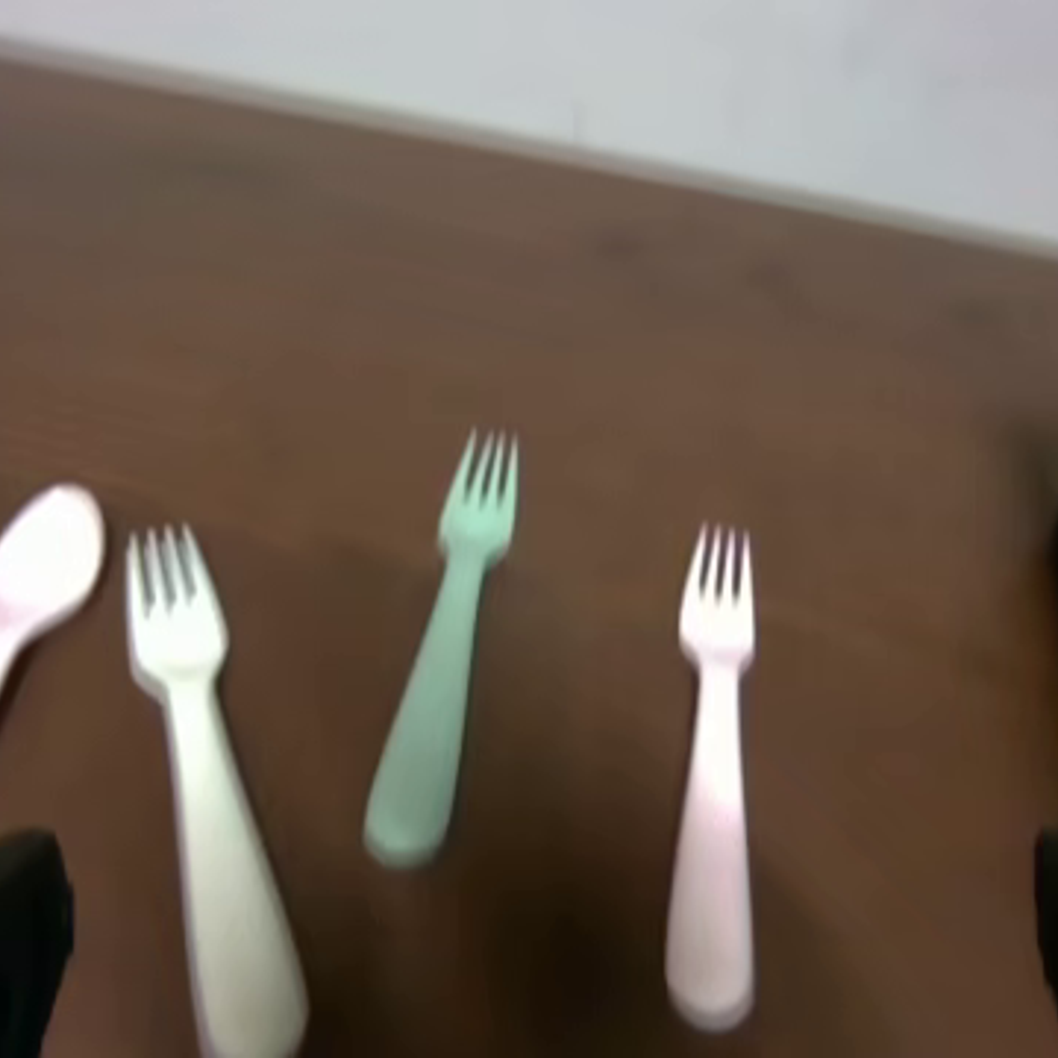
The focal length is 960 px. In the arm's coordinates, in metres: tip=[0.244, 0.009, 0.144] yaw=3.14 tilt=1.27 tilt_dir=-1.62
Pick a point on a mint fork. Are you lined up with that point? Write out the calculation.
Mint fork: at (412, 789)
Spot straight below the gripper: below the picture
Gap right in the picture ≈ -0.023 m
Gap up in the picture ≈ 0.097 m
Picture right, in the arm's axes = (cos(yaw), sin(yaw)) = (cos(3.14), sin(3.14)) = (-1.000, 0.002)
Picture up, in the arm's axes = (-sin(yaw), cos(yaw)) = (-0.002, -1.000)
Move = gap right × picture right + gap up × picture up = -0.023 × (-1.000, 0.002) + 0.097 × (-0.002, -1.000) = (0.023, -0.097) m
New position = tip + move = (0.244, 0.009) + (0.023, -0.097) = (0.267, -0.088) m
Distance to move = √(0.023² + (-0.097)²) = 0.100 m
Lined up (within 0.02 m)? 0.100 ≥ 0.02, so no
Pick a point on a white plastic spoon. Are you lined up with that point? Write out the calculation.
White plastic spoon: at (39, 568)
Spot straight below the gripper: below the picture
Gap right in the picture ≈ -0.149 m
Gap up in the picture ≈ 0.162 m
Picture right, in the arm's axes = (cos(yaw), sin(yaw)) = (cos(3.14), sin(3.14)) = (-1.000, 0.002)
Picture up, in the arm's axes = (-sin(yaw), cos(yaw)) = (-0.002, -1.000)
Move = gap right × picture right + gap up × picture up = -0.149 × (-1.000, 0.002) + 0.162 × (-0.002, -1.000) = (0.149, -0.162) m
New position = tip + move = (0.244, 0.009) + (0.149, -0.162) = (0.393, -0.153) m
Distance to move = √(0.149² + (-0.162)²) = 0.220 m
Lined up (within 0.02 m)? 0.220 ≥ 0.02, so no
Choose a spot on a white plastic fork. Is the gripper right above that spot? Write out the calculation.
White plastic fork: at (706, 930)
Spot straight below the gripper: below the picture
Gap right in the picture ≈ 0.058 m
Gap up in the picture ≈ 0.063 m
Picture right, in the arm's axes = (cos(yaw), sin(yaw)) = (cos(3.14), sin(3.14)) = (-1.000, 0.002)
Picture up, in the arm's axes = (-sin(yaw), cos(yaw)) = (-0.002, -1.000)
Move = gap right × picture right + gap up × picture up = 0.058 × (-1.000, 0.002) + 0.063 × (-0.002, -1.000) = (-0.058, -0.063) m
New position = tip + move = (0.244, 0.009) + (-0.058, -0.063) = (0.186, -0.054) m
Distance to move = √((-0.058)² + (-0.063)²) = 0.086 m
Lined up (within 0.02 m)? 0.086 ≥ 0.02, so no
